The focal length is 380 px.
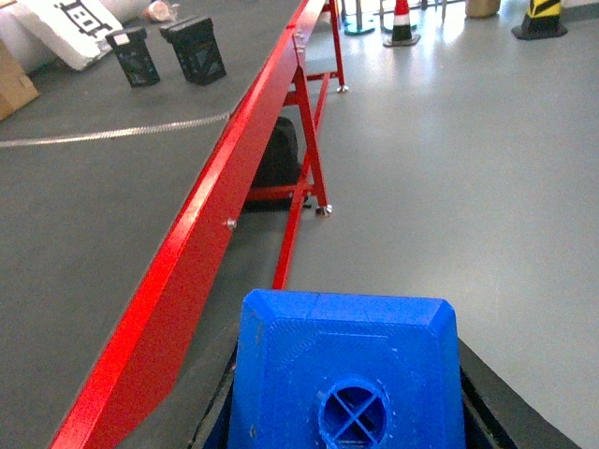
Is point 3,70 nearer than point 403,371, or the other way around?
point 403,371

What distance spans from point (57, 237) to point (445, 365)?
0.63 metres

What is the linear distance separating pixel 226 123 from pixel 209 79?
25.7 cm

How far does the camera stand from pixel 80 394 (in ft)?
1.15

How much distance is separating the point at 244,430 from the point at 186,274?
435 millimetres

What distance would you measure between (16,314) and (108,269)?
4.43 inches

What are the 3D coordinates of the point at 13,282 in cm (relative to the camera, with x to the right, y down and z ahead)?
(-39.3, 6.6, 49.9)

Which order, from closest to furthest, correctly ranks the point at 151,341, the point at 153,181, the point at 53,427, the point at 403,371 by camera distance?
the point at 403,371 → the point at 53,427 → the point at 151,341 → the point at 153,181

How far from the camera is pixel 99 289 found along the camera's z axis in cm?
45.4

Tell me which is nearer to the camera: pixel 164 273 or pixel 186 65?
pixel 164 273

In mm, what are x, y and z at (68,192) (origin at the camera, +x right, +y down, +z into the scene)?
(-418, -71, 654)

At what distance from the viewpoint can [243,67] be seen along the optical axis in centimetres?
97.4

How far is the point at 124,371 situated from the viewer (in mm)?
359

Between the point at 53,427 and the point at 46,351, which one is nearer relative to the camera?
the point at 53,427

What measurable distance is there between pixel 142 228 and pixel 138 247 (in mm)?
39

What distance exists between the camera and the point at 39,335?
419 mm

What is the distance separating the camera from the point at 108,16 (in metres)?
1.37

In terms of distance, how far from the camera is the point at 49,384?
1.201 feet

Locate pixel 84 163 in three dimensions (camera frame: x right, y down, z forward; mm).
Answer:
(-434, -136, 728)

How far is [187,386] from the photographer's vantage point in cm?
6.4

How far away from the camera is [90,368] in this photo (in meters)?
0.37

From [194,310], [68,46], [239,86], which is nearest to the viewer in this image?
[194,310]

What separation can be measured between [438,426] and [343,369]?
1.8cm
